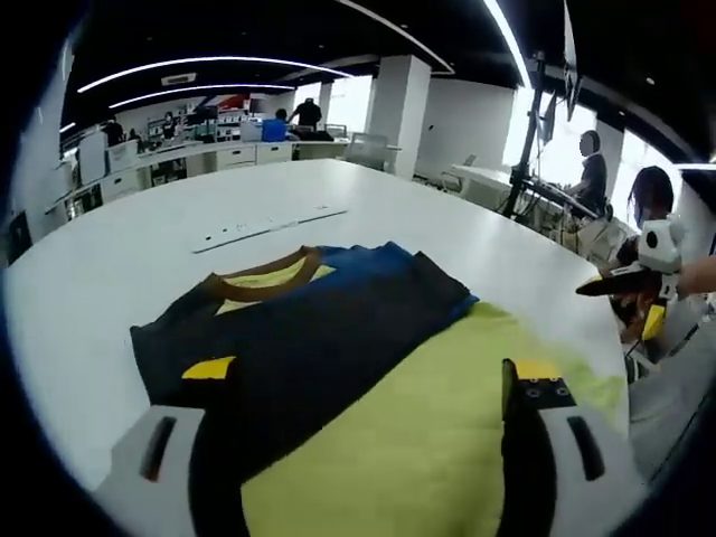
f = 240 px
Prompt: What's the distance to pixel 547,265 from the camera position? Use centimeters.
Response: 38.0 cm

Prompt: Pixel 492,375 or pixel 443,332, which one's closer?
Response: pixel 492,375

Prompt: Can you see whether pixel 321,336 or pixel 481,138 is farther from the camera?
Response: pixel 481,138

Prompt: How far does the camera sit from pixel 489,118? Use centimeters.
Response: 347.2 cm

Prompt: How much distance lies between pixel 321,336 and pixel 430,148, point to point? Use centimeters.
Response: 505.9 cm

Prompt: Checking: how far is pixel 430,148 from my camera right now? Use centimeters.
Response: 440.3 cm

